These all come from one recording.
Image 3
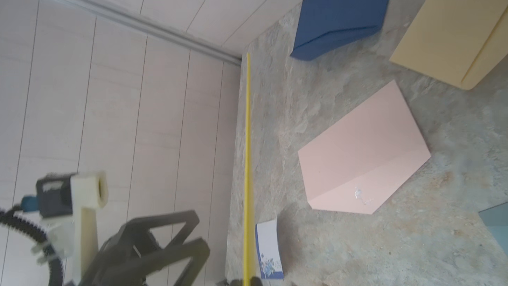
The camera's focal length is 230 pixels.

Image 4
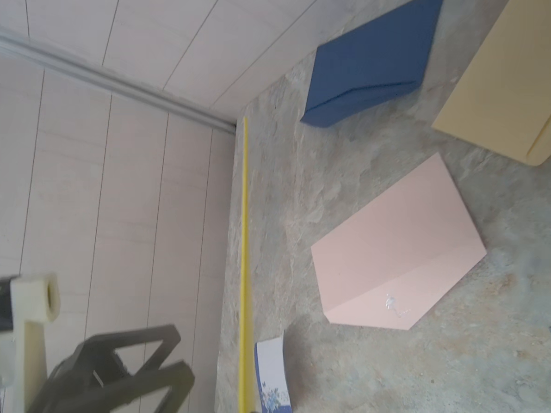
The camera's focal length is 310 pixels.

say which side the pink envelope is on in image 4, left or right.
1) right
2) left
1)
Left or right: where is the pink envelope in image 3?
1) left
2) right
2)
